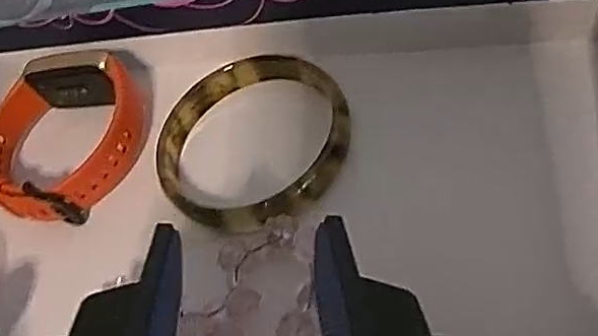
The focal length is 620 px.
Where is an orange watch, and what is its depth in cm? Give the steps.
Position in the image: (79, 79)
Opposite edges: (12, 213), (119, 58)
Apparent size = sqrt((119 - 12)^2 + (213 - 58)^2) = 188 px
Actual size: about 6.5 cm
Distance from the camera = focal length * actual size / apparent size = 620 * 6.5 / 188 = 21.4 cm
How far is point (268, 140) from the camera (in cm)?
19.3
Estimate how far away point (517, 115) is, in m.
0.162
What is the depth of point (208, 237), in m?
0.177
